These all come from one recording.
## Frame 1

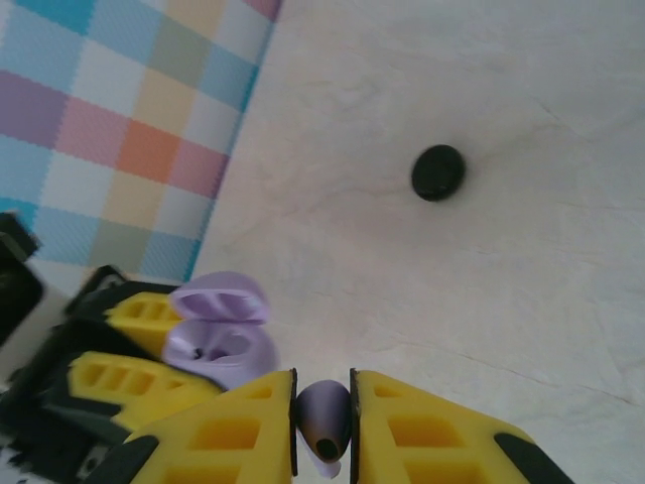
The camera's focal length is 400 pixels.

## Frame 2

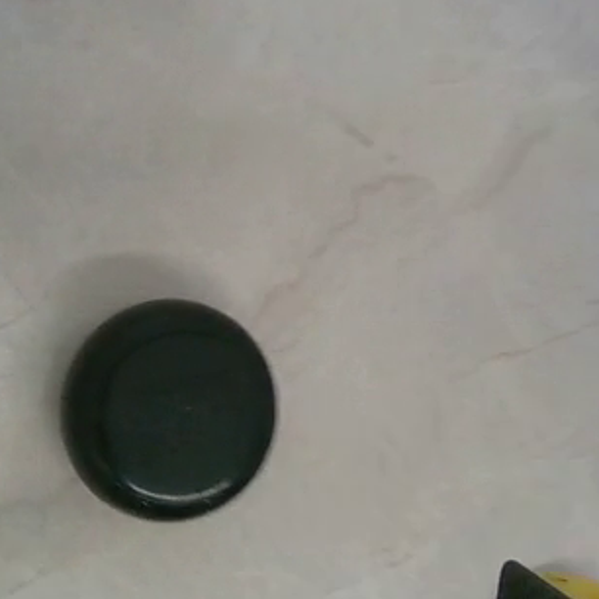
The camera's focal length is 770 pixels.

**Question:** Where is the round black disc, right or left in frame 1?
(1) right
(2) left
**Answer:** (1)

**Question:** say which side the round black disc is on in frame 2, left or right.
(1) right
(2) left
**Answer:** (2)

